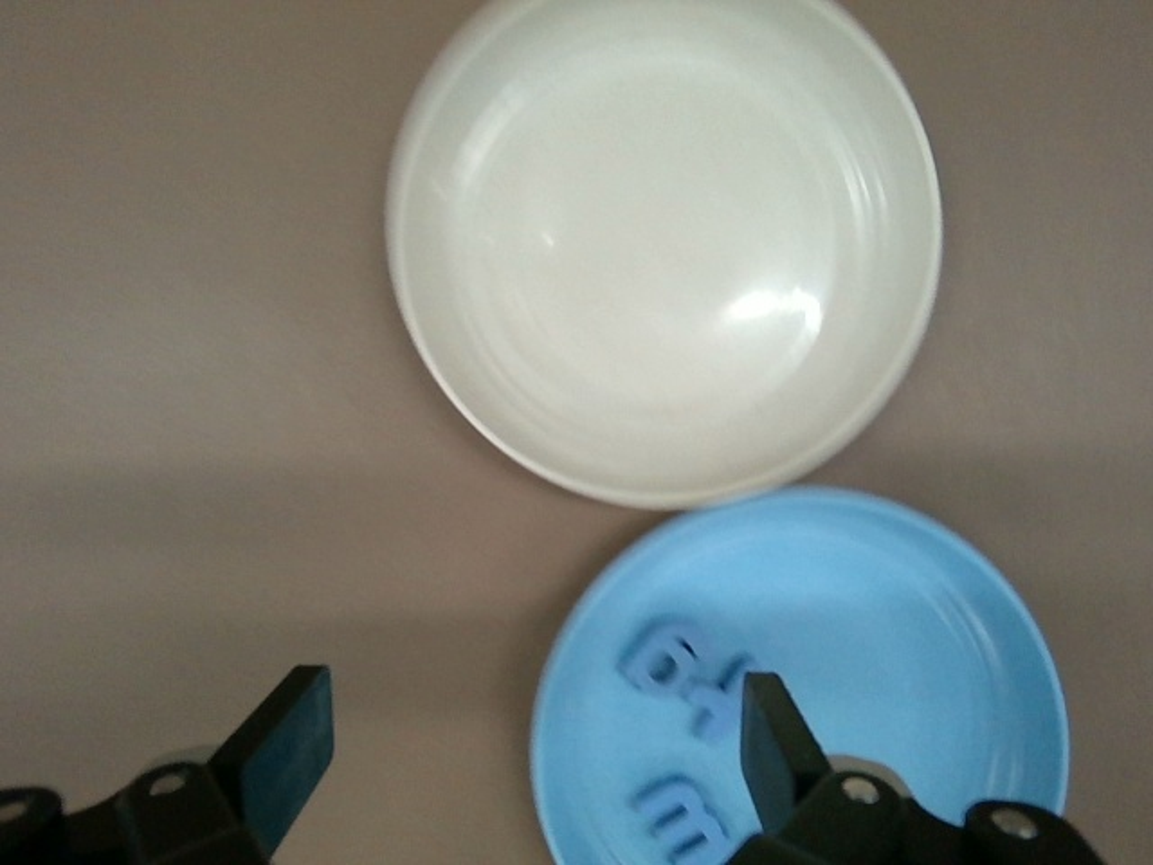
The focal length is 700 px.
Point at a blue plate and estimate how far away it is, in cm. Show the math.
Pixel: (910, 656)
Edges: (535, 711), (1038, 631)
Size in pixels = √((1038 - 535)² + (711 - 631)²) = 509 px
Physical size ≈ 18.2 cm
Depth = focal length × physical size / size in pixels = 700 × 18.2 / 509 = 25.0 cm
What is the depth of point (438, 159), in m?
0.258
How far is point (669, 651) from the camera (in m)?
0.266
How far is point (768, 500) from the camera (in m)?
0.257
